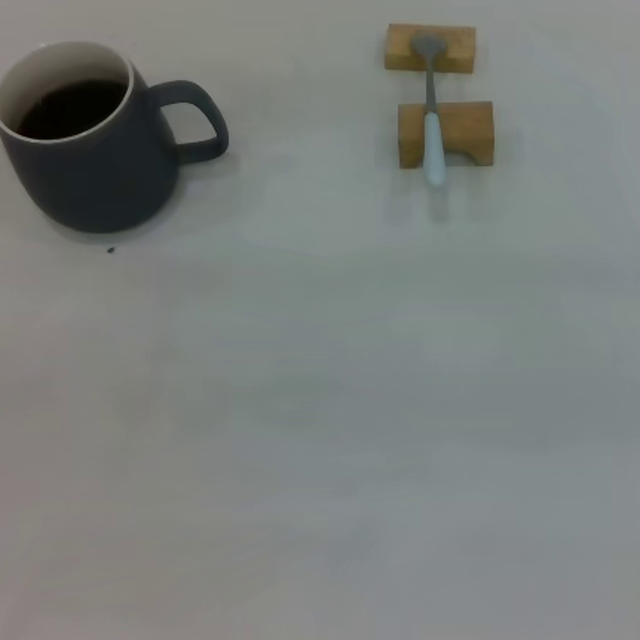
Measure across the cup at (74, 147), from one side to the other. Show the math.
Actual size ≈ 9.6 cm
Edge pixels: (26, 191), (146, 84)
Size in the image = √((146 − 26)² + (191 − 84)²) = 161 px
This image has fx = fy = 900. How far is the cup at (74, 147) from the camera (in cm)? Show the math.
Distance = focal length × actual size ÷ size in the image = 900 × 9.6 ÷ 161 = 53.7 cm
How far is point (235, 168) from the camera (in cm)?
60.2
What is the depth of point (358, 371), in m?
0.533
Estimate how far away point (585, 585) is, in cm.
47.6
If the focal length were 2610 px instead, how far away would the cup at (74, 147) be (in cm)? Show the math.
Distance = focal length × actual size ÷ size in the image = 2610 × 9.6 ÷ 161 = 155.6 cm
